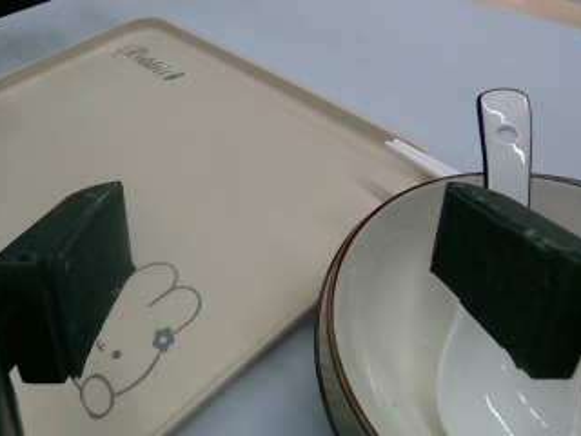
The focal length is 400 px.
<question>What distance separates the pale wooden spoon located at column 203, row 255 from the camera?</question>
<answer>There isn't a pale wooden spoon in this view.</answer>
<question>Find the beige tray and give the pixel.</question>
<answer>column 222, row 171</answer>
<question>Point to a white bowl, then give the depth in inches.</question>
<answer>column 393, row 307, 5.8 inches</answer>
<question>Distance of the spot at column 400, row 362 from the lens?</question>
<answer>5.7 inches from the camera.</answer>
